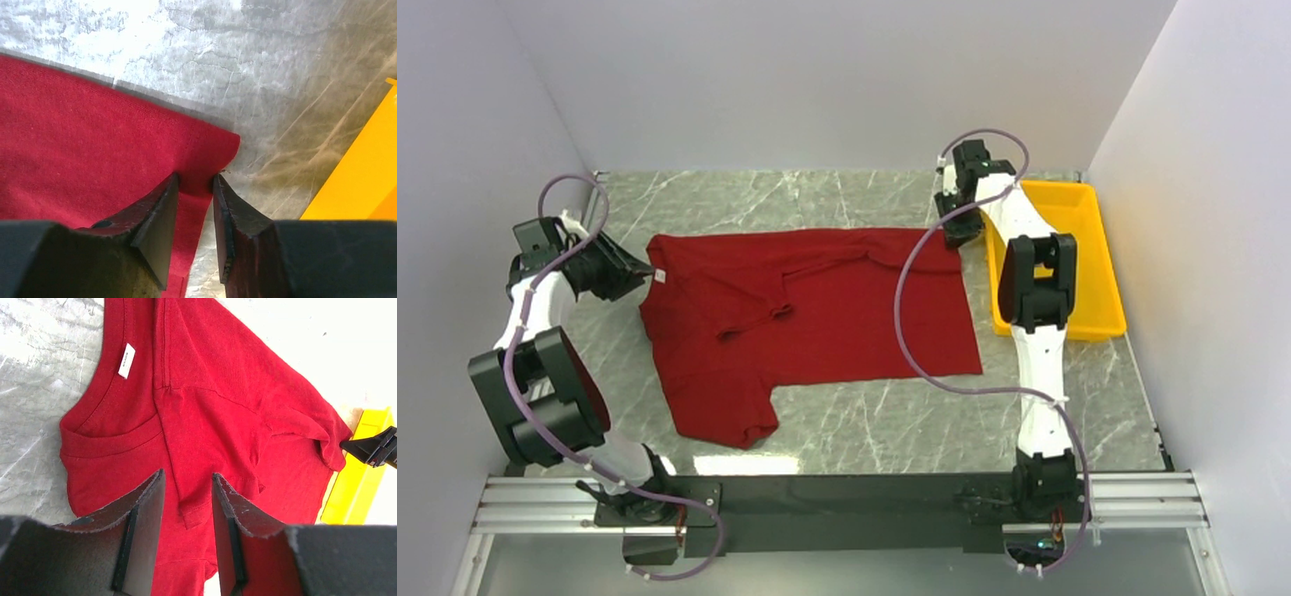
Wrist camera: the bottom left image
Prompt: how far away is the cloth located at x=217, y=403 from the spot at pixel x=150, y=308
A) 25 centimeters
B) 17 centimeters
C) 12 centimeters
D) 9 centimeters
Response: C

Prompt: Which has more distance from the camera: the spot at pixel x=145, y=533 or the cloth located at x=217, y=403?
A) the spot at pixel x=145, y=533
B) the cloth located at x=217, y=403
Response: B

Prompt: Quick one: depth of the spot at pixel x=123, y=379?
A) 11 centimeters
B) 22 centimeters
Response: B

Prompt: am i right that the spot at pixel x=366, y=428 is further from camera than the spot at pixel x=150, y=308
A) Yes
B) No
Response: A

Prompt: Checking: how far is the spot at pixel x=89, y=550 from my camera right now?
A) 9 centimeters
B) 5 centimeters
C) 3 centimeters
Response: B

Prompt: Any idea how far the spot at pixel x=366, y=428 is from the spot at pixel x=227, y=465?
A) 38 centimeters
B) 54 centimeters
Response: B

Prompt: As seen in the photo, which lies farther from the camera: the spot at pixel x=227, y=465 or the spot at pixel x=315, y=497?
A) the spot at pixel x=227, y=465
B) the spot at pixel x=315, y=497
Response: B

Prompt: In the actual world, the spot at pixel x=315, y=497 is how far from the spot at pixel x=89, y=550?
A) 67 centimeters
B) 45 centimeters
Response: A

